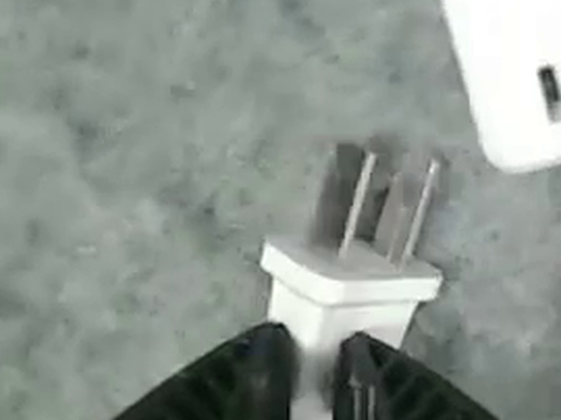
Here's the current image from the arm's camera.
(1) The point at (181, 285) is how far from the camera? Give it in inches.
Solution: 5.3in.
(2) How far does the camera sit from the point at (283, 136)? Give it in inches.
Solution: 4.8in.
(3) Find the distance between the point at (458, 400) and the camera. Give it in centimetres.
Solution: 11.1cm.
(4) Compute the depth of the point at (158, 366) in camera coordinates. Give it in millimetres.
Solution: 140mm.
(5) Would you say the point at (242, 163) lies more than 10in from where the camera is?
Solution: No.
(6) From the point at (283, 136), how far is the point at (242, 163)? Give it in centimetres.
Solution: 0.7cm.
